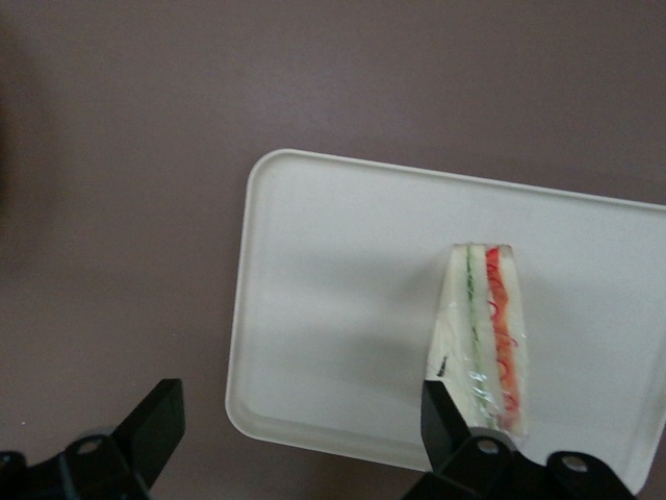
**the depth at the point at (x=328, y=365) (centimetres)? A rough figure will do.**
37

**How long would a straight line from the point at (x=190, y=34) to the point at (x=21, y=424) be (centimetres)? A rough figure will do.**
42

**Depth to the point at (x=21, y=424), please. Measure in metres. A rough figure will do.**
0.41

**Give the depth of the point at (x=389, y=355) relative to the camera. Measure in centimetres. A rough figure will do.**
36

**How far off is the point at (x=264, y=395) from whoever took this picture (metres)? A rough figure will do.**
0.38

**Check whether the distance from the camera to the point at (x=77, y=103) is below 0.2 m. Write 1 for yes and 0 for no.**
0

